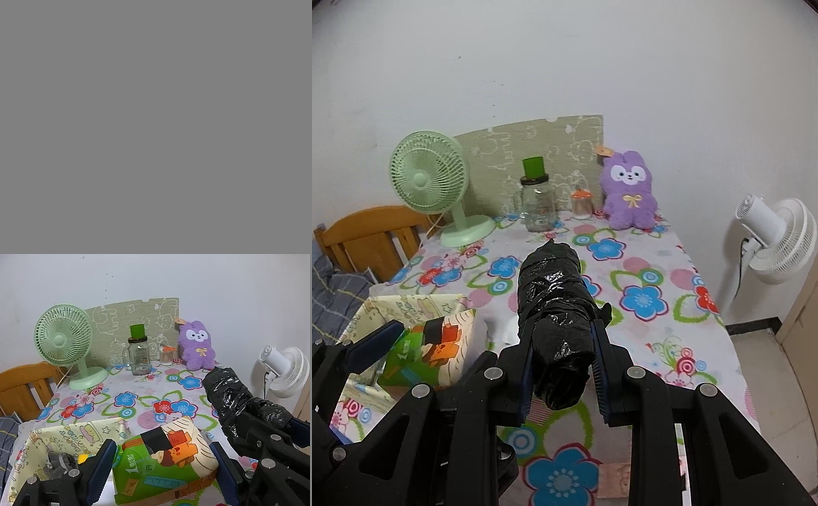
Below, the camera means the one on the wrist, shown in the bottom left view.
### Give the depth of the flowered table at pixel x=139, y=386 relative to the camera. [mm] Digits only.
524

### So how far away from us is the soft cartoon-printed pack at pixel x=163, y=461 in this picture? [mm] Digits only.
95

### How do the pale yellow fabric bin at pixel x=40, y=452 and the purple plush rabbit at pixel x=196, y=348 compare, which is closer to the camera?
pale yellow fabric bin

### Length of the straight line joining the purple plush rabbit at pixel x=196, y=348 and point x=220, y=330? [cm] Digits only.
21.8

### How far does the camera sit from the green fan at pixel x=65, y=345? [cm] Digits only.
42.9

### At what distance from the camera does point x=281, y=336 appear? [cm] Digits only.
69.2

